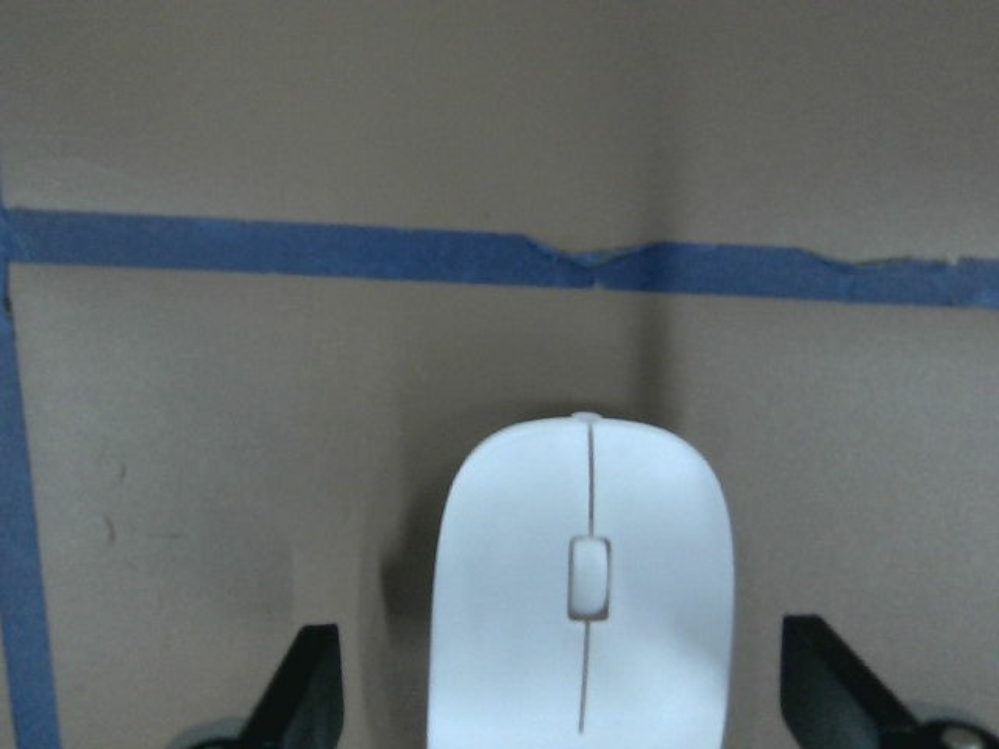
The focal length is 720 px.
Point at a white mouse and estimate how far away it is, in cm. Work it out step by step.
Pixel: (581, 628)
Opposite edges: (434, 581), (732, 581)
Size in the image = 732 - 434 = 298 px
True size ~ 5.6 cm
Distance from the camera = focal length * true size / size in the image = 720 * 5.6 / 298 = 13.5 cm
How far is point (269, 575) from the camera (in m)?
0.155
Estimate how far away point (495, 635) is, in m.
0.136
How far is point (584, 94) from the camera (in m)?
0.133
